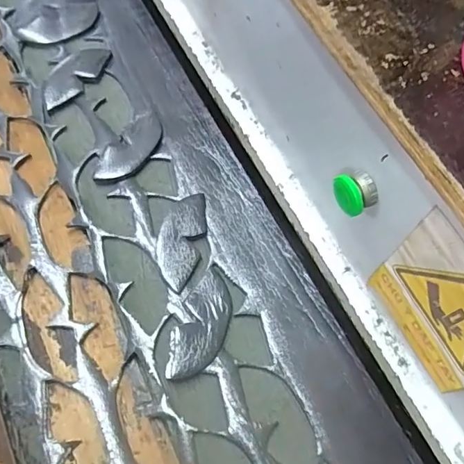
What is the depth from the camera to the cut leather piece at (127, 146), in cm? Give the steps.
Edge pixels: (152, 113), (95, 179)
True size parallel to the image plane ≈ 12.6 cm
Size in pixels = √((152 - 95)² + (179 - 113)²) = 87 px
Focal length ≈ 470 px
Depth = focal length × true size / size in pixels = 470 × 12.6 / 87 = 68.1 cm
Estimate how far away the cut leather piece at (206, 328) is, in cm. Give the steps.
Edge pixels: (217, 271), (169, 380)
True size parallel to the image plane ≈ 14.3 cm
Size in pixels = √((217 - 169)² + (380 - 271)²) = 119 px
Depth = focal length × true size / size in pixels = 470 × 14.3 / 119 = 56.5 cm
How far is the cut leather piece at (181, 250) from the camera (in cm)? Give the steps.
Edge pixels: (199, 193), (174, 291)
True size parallel to the image plane ≈ 13.2 cm
Size in pixels = √((199 - 174)² + (291 - 193)²) = 101 px
Depth = focal length × true size / size in pixels = 470 × 13.2 / 101 = 61.4 cm
